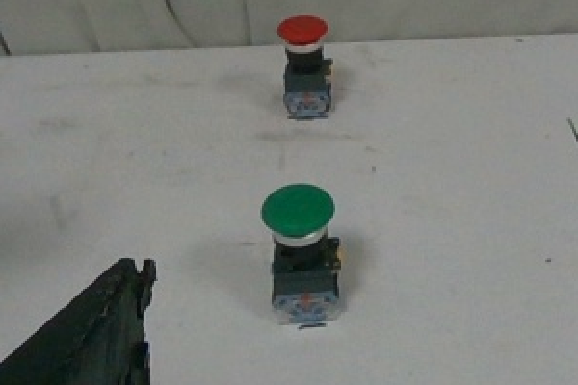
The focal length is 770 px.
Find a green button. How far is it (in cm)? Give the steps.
Pixel: (299, 210)
Edges: (266, 223), (328, 196)
Size in the image = sqrt((328 - 266)^2 + (223 - 196)^2) = 68 px
Actual size: about 3.6 cm
Depth = focal length * actual size / size in the image = 770 * 3.6 / 68 = 40.8 cm
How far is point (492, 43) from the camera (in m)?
0.710
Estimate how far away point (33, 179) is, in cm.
55.3
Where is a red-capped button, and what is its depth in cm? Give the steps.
Pixel: (299, 31)
Edges: (278, 30), (326, 30)
Size in the image = 326 - 278 = 48 px
Actual size: about 3.6 cm
Depth = focal length * actual size / size in the image = 770 * 3.6 / 48 = 57.8 cm
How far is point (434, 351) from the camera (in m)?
0.413
